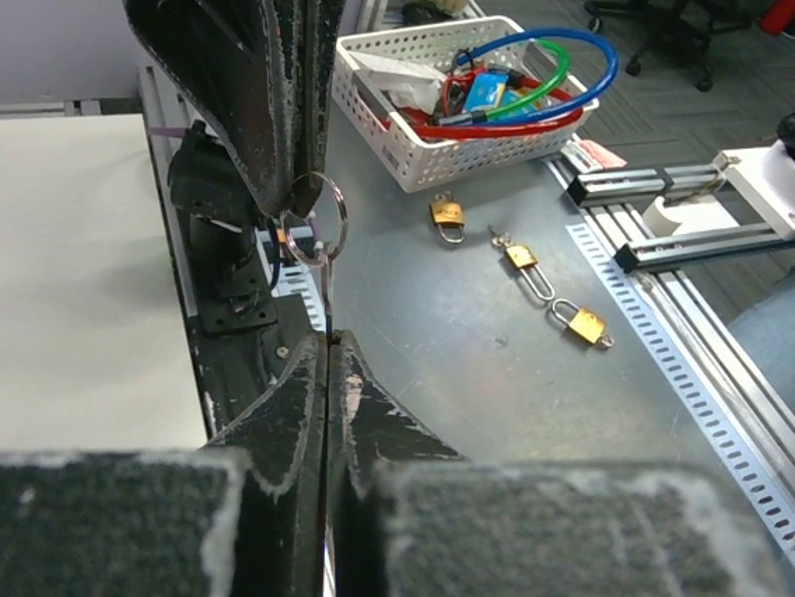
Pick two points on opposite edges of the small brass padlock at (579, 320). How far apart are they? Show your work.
Actual size ≈ 7.6 cm
Edge pixels: (552, 302), (613, 343)
Size in pixels = √((613 - 552)² + (343 - 302)²) = 73 px
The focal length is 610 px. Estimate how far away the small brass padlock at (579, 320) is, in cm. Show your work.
Depth = focal length · actual size / size in pixels = 610 · 7.6 / 73 = 63.5 cm
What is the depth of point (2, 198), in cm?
60.1
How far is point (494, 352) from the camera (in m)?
0.604
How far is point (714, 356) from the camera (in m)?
0.662
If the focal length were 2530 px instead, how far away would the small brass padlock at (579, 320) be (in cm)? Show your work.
Depth = focal length · actual size / size in pixels = 2530 · 7.6 / 73 = 263.4 cm
